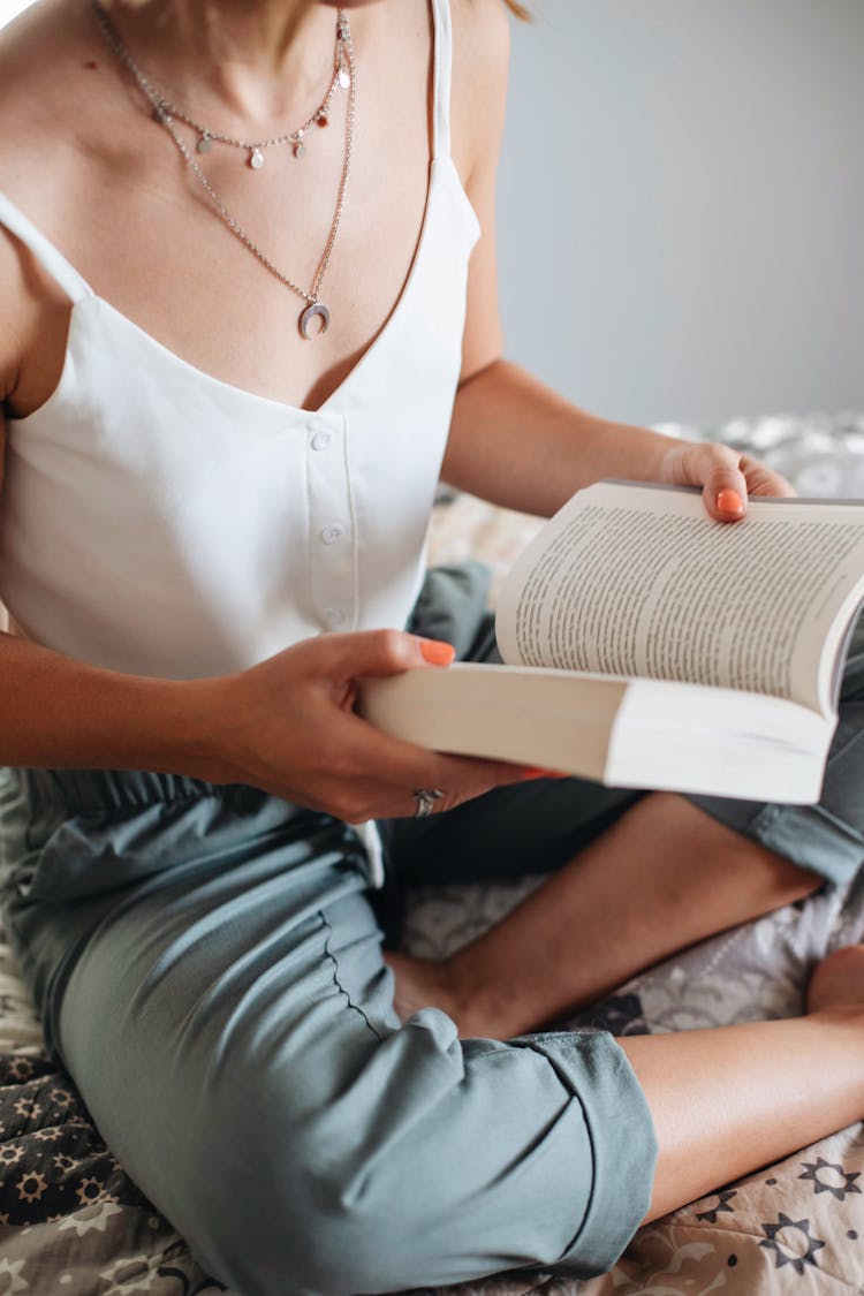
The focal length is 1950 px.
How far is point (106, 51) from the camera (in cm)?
143.3
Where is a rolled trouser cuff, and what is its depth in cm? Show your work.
Position in the image: (609, 1143)
Edges: (593, 1032), (614, 1263)
Apparent size = sqrt((614 - 593)^2 + (1263 - 1032)^2) = 232 px
True size: about 16.2 cm
Depth = focal length * true size / apparent size = 1950 * 16.2 / 232 = 136.2 cm
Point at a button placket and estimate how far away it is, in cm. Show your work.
Position in the image: (332, 524)
Edges: (324, 415), (336, 628)
Apparent size = sqrt((336 - 324)^2 + (628 - 415)^2) = 213 px
True size: about 16.7 cm
Depth = focal length * true size / apparent size = 1950 * 16.7 / 213 = 152.9 cm
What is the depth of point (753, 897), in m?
1.654
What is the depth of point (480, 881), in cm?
180.9
